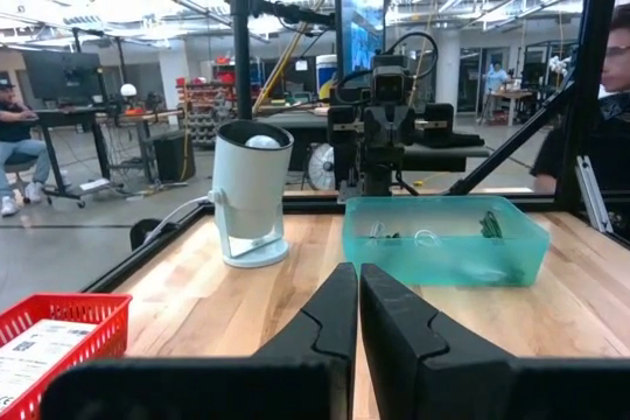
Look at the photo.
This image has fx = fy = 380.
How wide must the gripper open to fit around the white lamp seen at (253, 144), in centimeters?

12.4

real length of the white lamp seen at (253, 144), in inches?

10.4

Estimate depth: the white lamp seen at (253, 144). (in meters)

0.637

